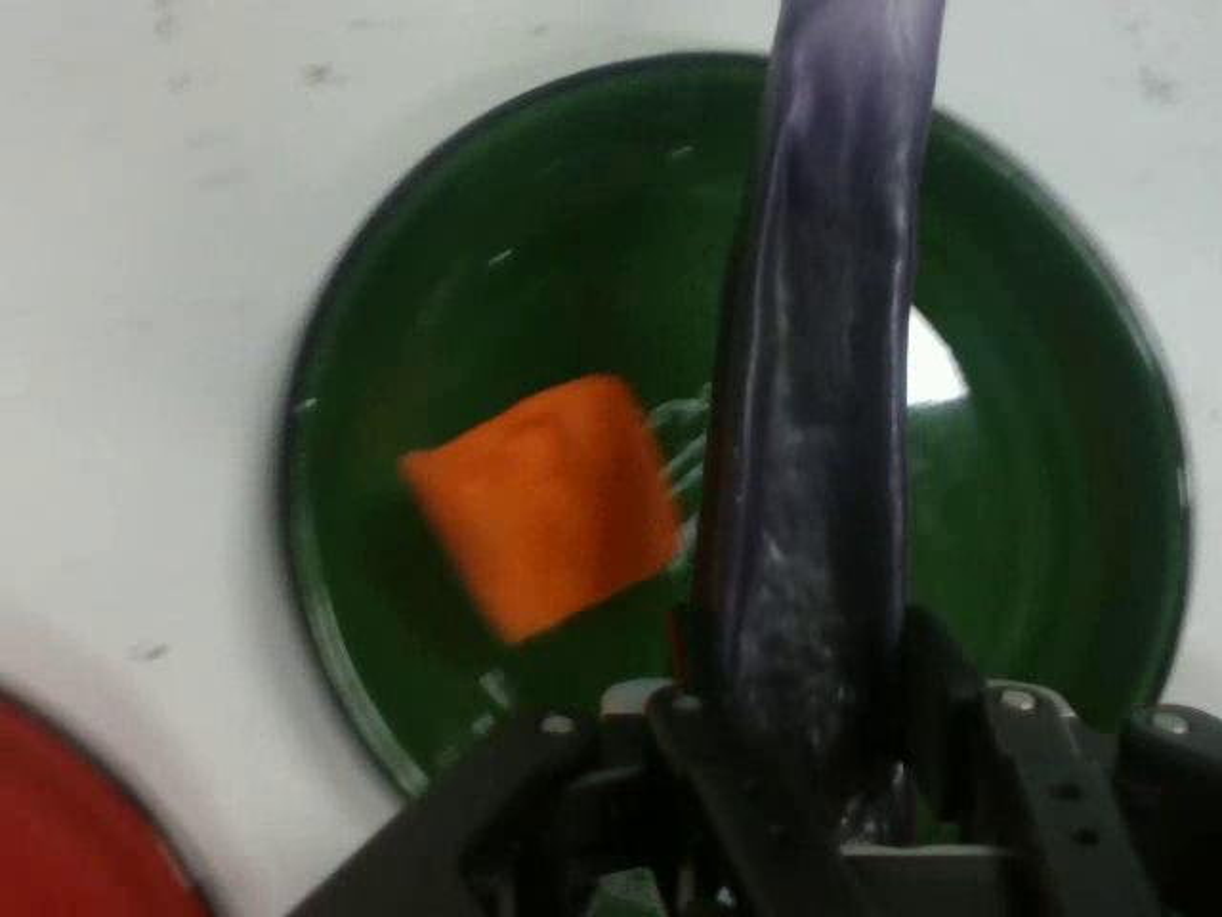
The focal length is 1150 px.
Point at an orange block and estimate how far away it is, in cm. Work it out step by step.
Pixel: (543, 499)
Endpoints: (453, 553), (660, 450)
Span in pixels = sqrt((660 - 453)**2 + (553 - 450)**2) = 231 px
Physical span ~ 5.1 cm
Distance = focal length * physical span / span in pixels = 1150 * 5.1 / 231 = 25.4 cm
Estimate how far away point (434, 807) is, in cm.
11.5
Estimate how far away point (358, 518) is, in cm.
28.3
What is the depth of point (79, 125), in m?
0.311
